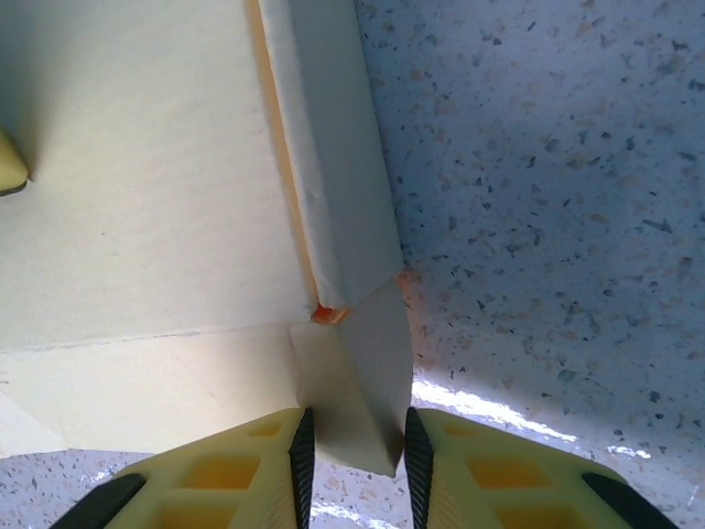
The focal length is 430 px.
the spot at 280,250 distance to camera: 76 mm.
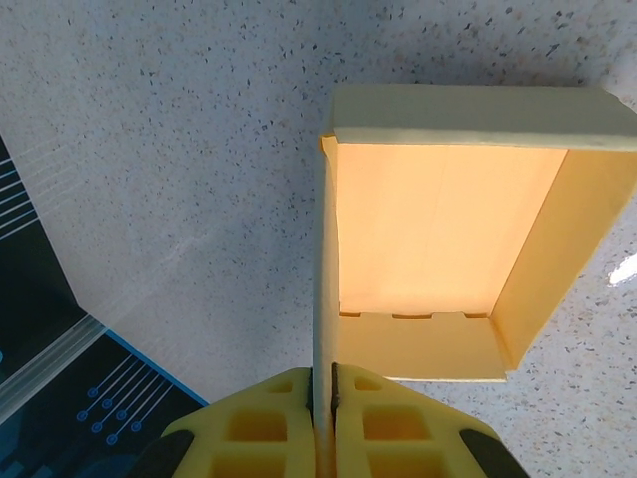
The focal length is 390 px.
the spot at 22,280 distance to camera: 616 mm.
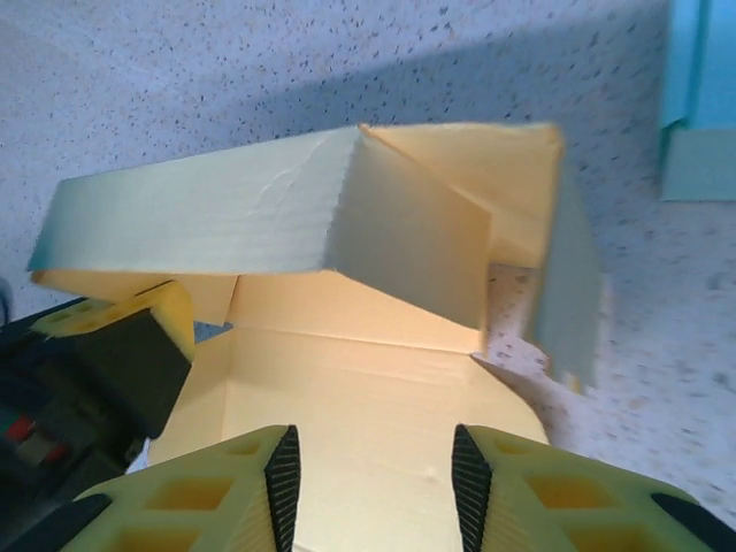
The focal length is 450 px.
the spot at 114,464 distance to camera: 158 mm.
